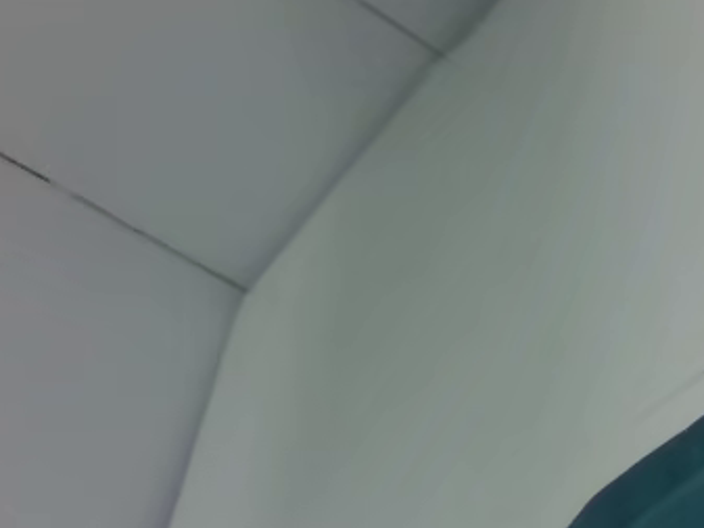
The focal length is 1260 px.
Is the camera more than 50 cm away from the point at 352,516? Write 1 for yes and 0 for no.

1

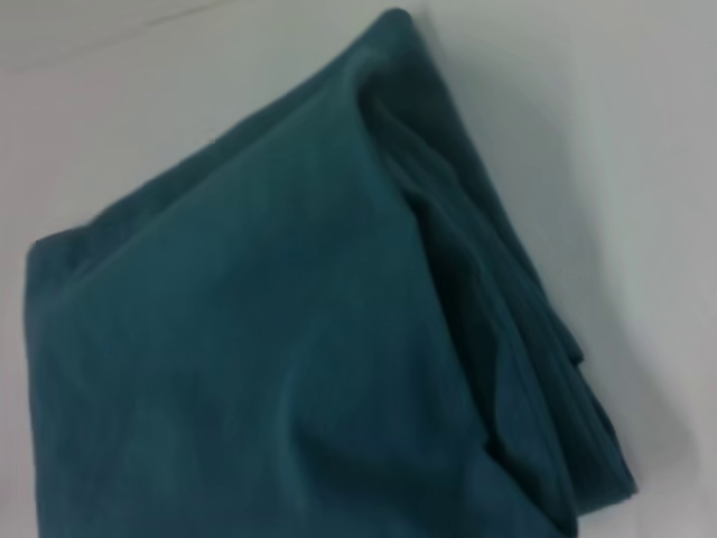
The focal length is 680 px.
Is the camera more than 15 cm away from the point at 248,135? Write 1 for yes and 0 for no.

1

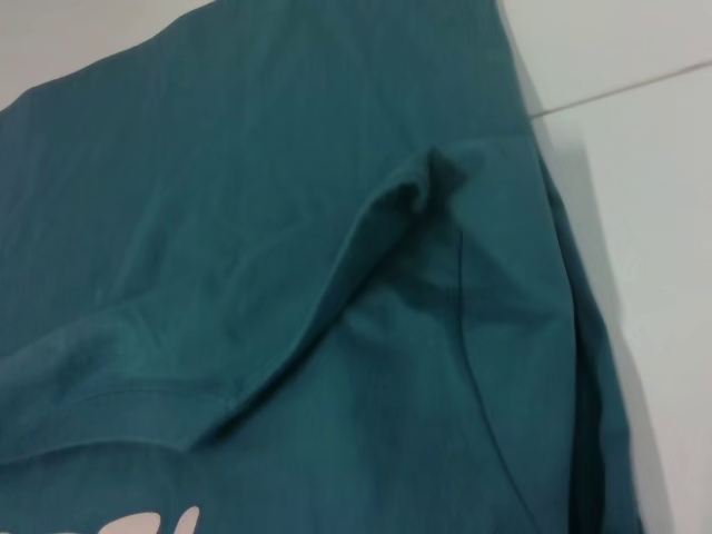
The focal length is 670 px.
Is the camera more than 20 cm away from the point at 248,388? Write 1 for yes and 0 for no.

1

